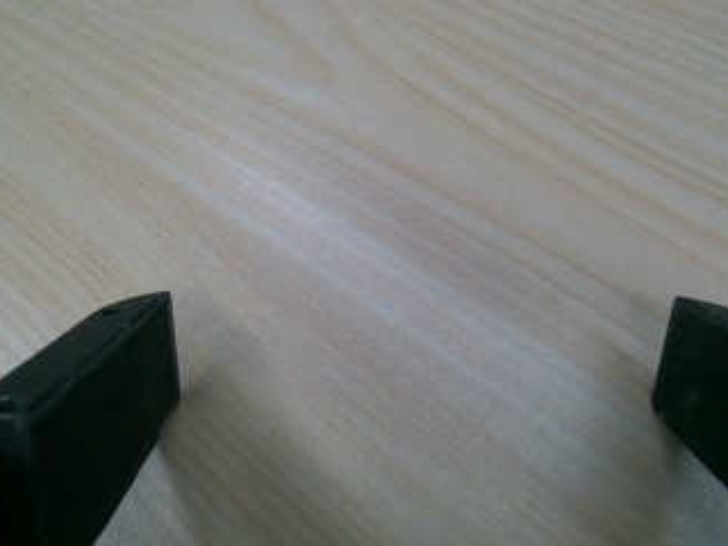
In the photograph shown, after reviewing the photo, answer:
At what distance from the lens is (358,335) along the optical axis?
0.103 meters

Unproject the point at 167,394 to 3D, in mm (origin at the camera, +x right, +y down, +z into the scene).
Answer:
(-33, 21, 84)

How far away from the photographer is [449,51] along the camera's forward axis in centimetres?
14.1

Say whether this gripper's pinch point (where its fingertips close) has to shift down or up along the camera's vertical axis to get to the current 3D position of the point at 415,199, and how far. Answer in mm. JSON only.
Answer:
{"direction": "up", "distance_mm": 24}

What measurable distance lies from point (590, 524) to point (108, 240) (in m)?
0.115

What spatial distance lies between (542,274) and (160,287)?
0.084 meters

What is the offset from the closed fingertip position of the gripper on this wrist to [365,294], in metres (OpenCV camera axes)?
(-0.009, -0.002, -0.005)

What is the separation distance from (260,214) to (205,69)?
53mm

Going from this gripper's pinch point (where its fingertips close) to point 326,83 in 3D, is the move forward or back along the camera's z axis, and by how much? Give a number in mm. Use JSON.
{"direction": "forward", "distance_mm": 24}

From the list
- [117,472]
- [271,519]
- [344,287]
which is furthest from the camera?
[344,287]

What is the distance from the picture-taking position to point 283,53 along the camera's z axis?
0.142 metres

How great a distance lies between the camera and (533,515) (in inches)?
3.43

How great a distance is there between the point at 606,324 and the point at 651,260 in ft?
0.066

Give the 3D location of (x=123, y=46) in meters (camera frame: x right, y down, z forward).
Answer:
(-0.070, -0.066, 0.144)

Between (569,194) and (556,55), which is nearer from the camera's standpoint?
(569,194)

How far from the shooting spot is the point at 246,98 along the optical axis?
0.439 feet

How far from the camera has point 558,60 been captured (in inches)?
5.47

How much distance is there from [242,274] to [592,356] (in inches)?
2.99

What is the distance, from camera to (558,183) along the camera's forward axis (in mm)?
120

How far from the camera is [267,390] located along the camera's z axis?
3.86 inches

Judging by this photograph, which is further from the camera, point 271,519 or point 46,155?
point 46,155

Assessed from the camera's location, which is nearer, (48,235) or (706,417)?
(706,417)

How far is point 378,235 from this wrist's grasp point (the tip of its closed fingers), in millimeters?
16

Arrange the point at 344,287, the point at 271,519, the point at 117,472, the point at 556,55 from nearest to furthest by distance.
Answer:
the point at 117,472, the point at 271,519, the point at 344,287, the point at 556,55

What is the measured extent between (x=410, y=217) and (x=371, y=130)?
2.8 centimetres

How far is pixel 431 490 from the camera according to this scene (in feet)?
0.293

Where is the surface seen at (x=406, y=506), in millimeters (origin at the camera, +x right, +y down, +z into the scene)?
(8, 42, 88)
